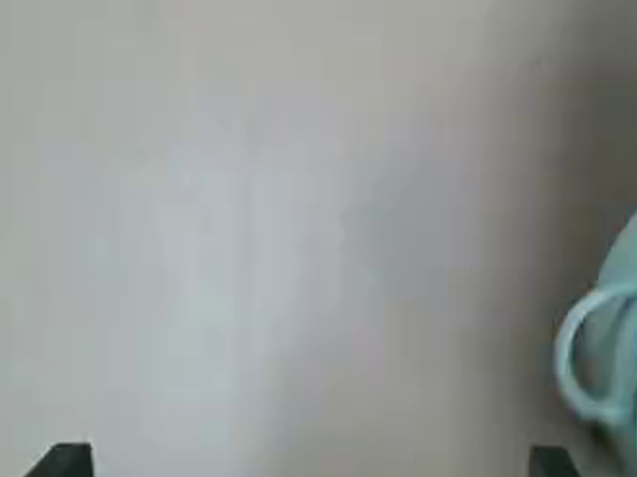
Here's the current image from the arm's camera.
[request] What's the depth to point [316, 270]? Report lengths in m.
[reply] The depth is 0.496 m.
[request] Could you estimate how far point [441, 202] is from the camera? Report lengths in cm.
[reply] Approximately 47.4 cm.
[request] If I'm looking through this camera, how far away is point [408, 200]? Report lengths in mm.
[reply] Depth: 478 mm.
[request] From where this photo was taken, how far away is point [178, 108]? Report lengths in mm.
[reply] I'd say 498 mm.
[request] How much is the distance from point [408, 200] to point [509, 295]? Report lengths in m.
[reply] That's roughly 0.088 m.
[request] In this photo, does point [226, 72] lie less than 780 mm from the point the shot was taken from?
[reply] yes
